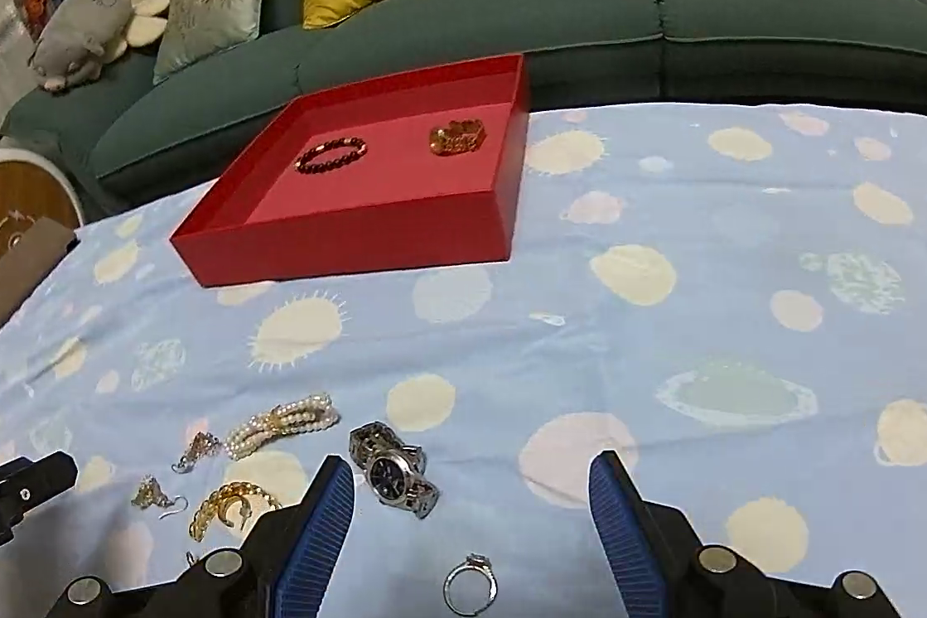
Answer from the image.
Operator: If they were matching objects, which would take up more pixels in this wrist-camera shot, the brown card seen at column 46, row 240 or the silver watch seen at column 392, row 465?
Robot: the silver watch
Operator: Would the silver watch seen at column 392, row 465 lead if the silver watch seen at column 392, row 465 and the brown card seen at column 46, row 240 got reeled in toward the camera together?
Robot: yes
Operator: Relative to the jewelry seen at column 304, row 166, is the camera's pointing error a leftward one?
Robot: no
